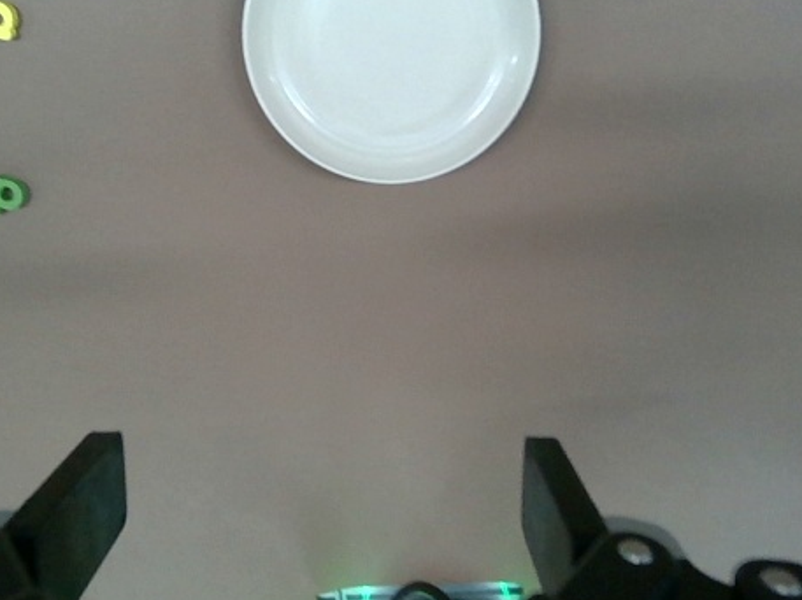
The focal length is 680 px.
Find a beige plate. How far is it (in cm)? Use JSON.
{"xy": [390, 32], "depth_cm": 47.0}
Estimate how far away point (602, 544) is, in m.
0.108
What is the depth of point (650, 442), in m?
0.584
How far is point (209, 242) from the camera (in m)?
0.527
